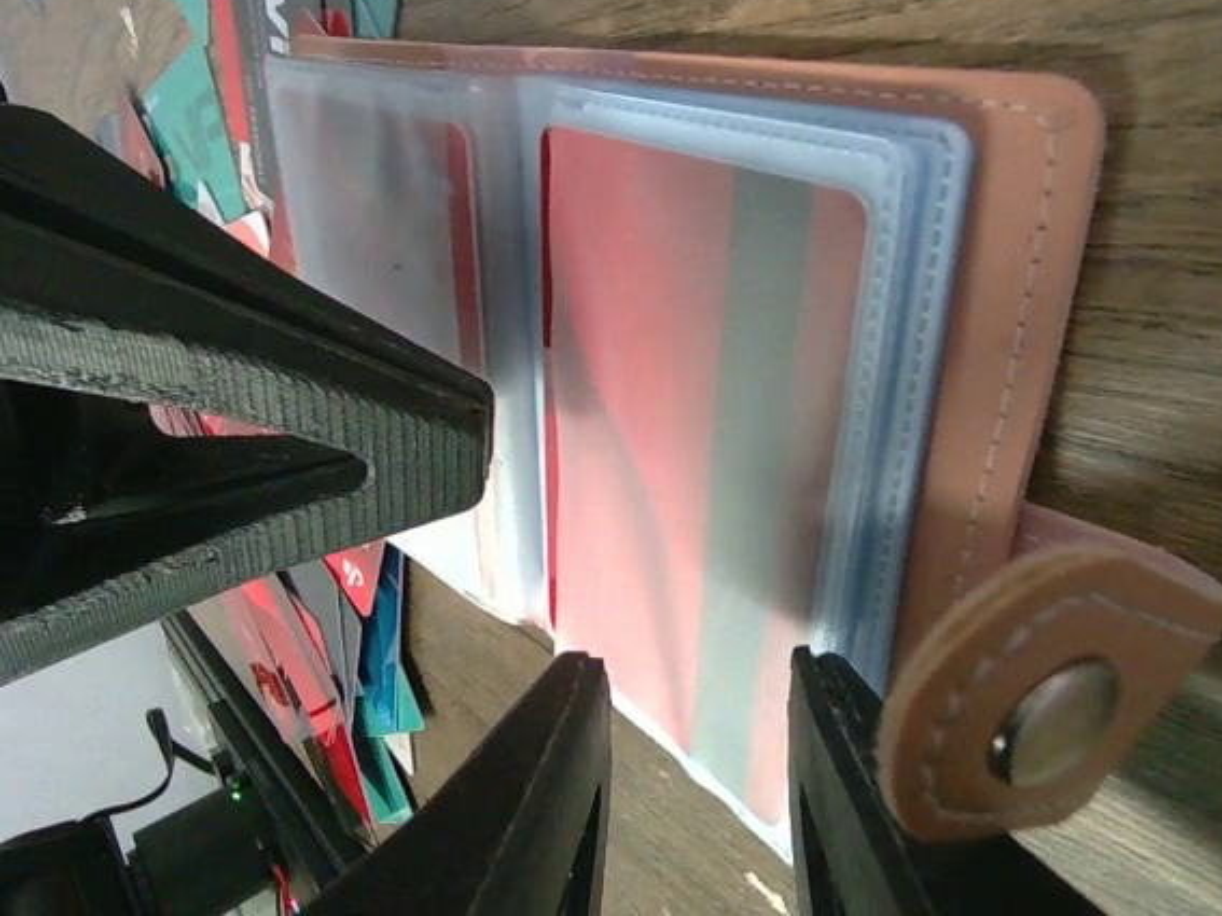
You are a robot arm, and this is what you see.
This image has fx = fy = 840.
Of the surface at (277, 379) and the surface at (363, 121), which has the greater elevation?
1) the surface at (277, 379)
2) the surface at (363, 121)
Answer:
1
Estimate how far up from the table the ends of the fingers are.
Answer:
2.4 centimeters
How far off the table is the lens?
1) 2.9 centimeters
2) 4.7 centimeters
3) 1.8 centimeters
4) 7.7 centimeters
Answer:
4
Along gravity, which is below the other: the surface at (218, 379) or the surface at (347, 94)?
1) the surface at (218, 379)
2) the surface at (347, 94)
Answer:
2
